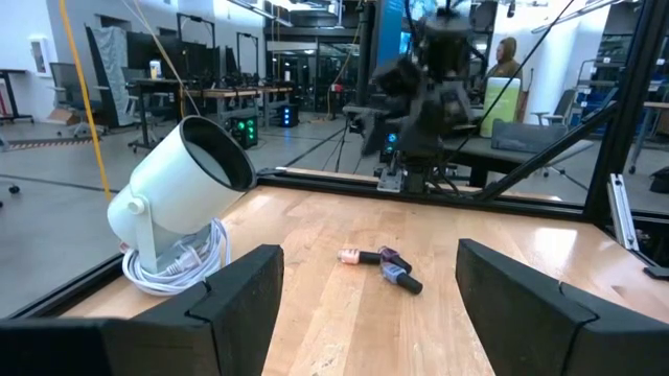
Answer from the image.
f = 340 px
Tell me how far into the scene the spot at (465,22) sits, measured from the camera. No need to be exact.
~44 cm
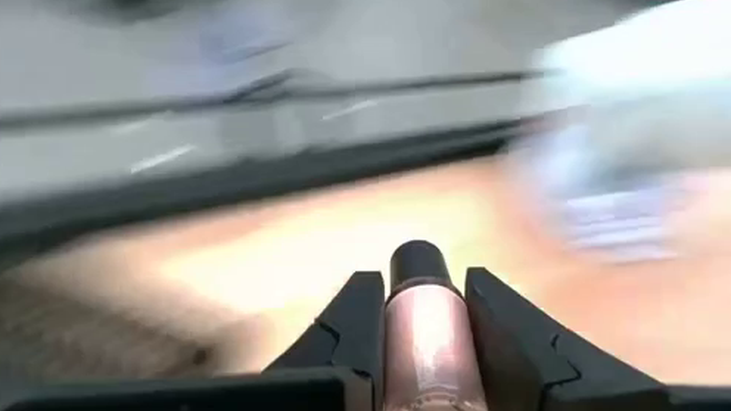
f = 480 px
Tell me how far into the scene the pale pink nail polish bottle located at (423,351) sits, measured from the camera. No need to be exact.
~8 cm
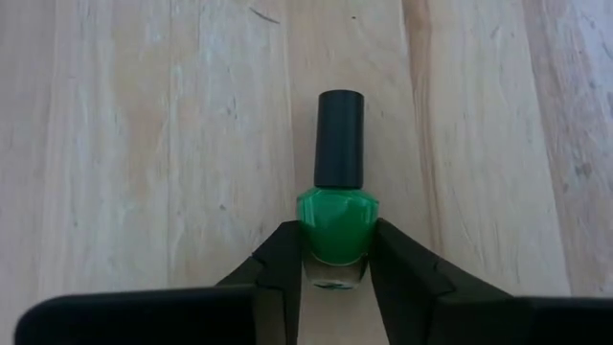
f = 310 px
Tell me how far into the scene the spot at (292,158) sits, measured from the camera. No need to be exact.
~9 cm
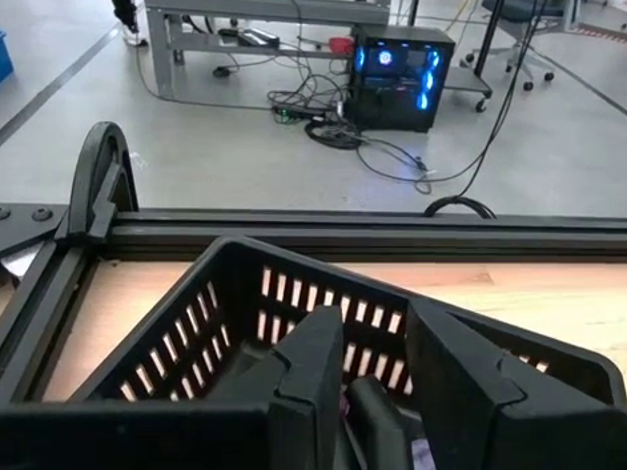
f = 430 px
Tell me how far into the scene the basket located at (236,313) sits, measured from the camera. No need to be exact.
~19 cm
